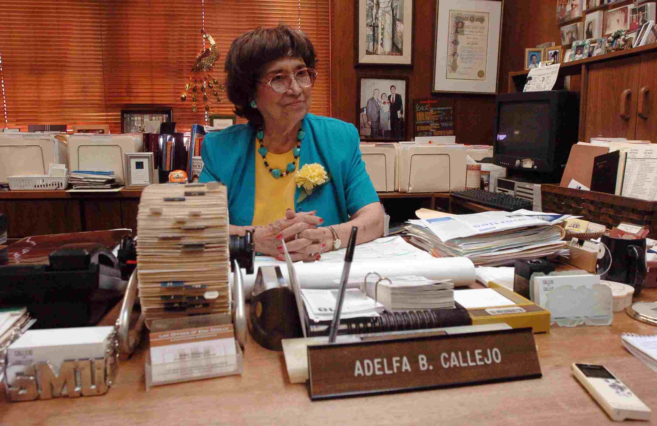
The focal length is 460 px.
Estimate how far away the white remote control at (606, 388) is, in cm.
56.9
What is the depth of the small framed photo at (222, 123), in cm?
328.3
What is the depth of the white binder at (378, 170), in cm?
274.2
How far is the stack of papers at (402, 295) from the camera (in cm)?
70.7
